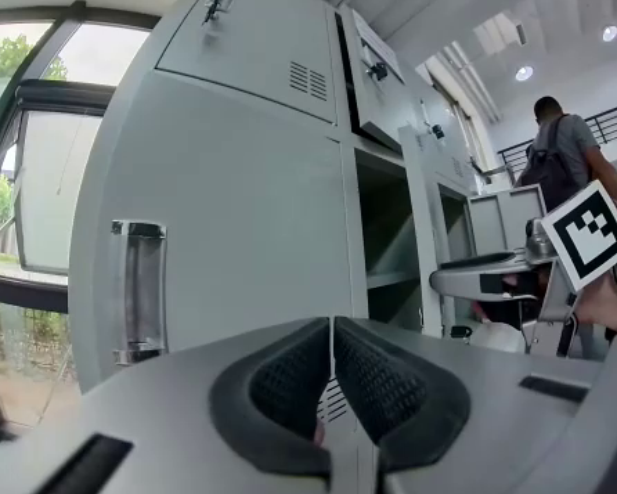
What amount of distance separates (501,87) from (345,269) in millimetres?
6920

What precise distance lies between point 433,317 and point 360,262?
0.382 ft

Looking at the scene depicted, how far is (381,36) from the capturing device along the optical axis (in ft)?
3.711

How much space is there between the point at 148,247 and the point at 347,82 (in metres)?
0.420

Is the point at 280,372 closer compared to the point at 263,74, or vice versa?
the point at 280,372

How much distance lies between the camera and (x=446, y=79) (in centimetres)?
304.2

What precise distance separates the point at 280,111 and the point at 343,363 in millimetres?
278

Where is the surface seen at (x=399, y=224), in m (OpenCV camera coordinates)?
(0.243, -0.056, 0.527)

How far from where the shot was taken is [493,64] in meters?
2.619

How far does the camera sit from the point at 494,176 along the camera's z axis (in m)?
3.560

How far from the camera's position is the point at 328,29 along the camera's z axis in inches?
12.43

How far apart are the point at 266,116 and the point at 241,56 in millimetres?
110

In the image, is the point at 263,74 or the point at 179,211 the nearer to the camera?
the point at 179,211

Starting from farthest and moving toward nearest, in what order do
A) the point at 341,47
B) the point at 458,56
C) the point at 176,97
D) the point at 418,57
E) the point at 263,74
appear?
1. the point at 458,56
2. the point at 418,57
3. the point at 341,47
4. the point at 263,74
5. the point at 176,97

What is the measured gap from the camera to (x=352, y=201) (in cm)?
28.5

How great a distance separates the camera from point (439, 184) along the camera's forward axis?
1.520 ft

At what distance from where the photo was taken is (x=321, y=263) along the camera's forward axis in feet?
0.807

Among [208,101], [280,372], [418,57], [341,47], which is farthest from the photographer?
[418,57]

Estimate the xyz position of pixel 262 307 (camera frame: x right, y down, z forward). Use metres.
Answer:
(-0.045, 0.059, 0.201)

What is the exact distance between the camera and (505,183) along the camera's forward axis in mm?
3424

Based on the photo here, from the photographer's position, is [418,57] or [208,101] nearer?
[208,101]

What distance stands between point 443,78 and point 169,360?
214.91 inches

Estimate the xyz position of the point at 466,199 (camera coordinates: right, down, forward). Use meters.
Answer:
(0.532, -0.146, 0.577)
